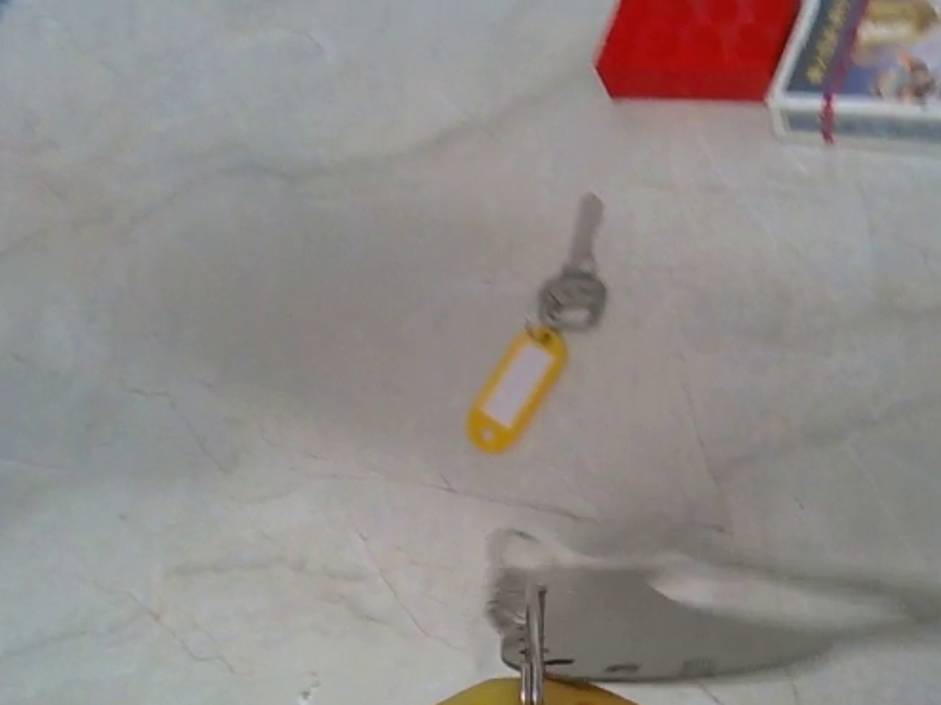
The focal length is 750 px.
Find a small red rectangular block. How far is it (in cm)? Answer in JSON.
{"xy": [679, 42], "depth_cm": 25.1}
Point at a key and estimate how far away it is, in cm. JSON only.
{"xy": [571, 297], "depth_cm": 26.5}
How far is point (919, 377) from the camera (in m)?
0.209
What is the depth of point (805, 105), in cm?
22.6
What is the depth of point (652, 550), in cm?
22.9
